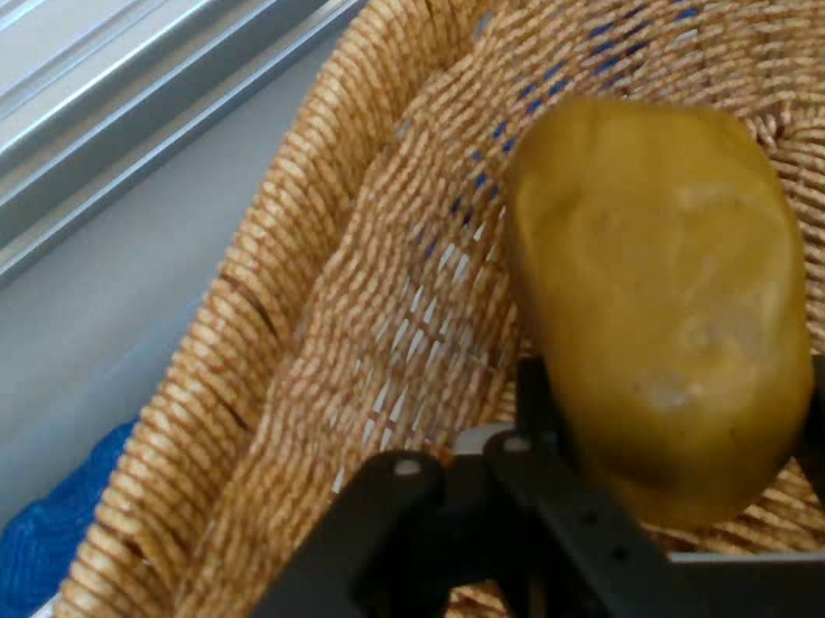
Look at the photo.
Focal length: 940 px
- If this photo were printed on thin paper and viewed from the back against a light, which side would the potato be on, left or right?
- Left
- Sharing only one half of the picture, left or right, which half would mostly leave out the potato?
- Left
